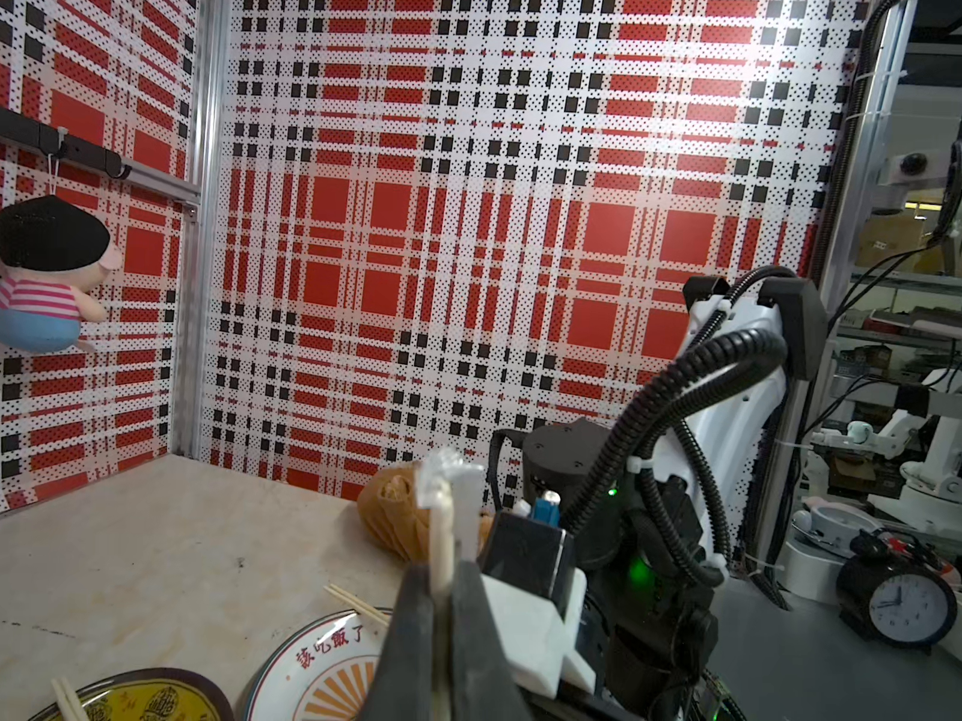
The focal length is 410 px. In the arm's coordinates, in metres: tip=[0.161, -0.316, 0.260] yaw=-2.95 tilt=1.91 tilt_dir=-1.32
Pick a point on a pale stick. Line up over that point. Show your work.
Pale stick: pixel (442, 542)
Where the gripper would land: (438, 585)
Offset right in the image: about -0.001 m
Offset up in the image: about -0.011 m (measured parallel to the ground, though from here the point appears above the landing spot)
Image right, in the arm's axes = (cos(yaw), sin(yaw)) = (cos(-2.95), sin(-2.95)) = (-0.982, -0.190)
Image up, in the arm's axes = (-sin(yaw), cos(yaw)) = (0.190, -0.982)
Move = offset right * image right + offset up * image up = -0.001 * (-0.982, -0.190) + (-0.011) * (0.190, -0.982) = (-0.001, 0.011) m
Goal = tip + move = (0.161, -0.316) + (-0.001, 0.011) = (0.160, -0.305) m
Length of the move = sqrt((-0.001)^2 + 0.011^2) = 0.011 m
Already lined up (within 0.02 m)? 0.011 < 0.02, so yes
